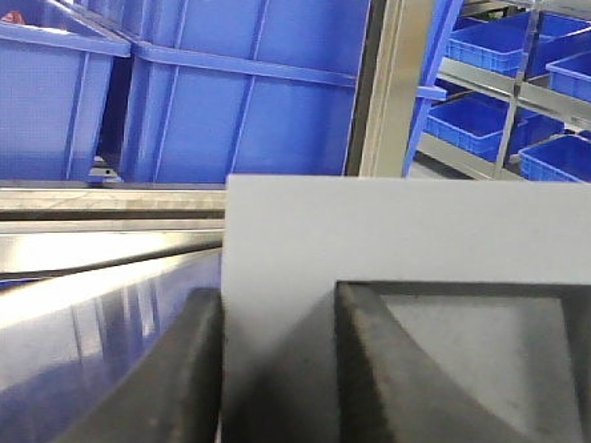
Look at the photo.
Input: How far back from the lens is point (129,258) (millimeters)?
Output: about 692 mm
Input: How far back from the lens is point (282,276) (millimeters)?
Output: about 120 mm
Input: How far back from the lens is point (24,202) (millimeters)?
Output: about 634 mm
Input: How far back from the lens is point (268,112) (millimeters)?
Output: about 816 mm
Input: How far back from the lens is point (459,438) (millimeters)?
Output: about 75 mm
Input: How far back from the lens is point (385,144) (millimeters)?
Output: about 813 mm
